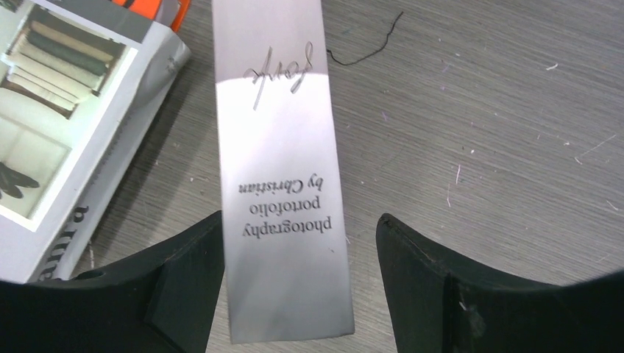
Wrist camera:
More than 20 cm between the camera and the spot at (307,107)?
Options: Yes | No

No

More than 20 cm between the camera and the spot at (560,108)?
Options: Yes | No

Yes

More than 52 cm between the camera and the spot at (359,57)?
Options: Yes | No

No

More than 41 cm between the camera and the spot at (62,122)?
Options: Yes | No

No

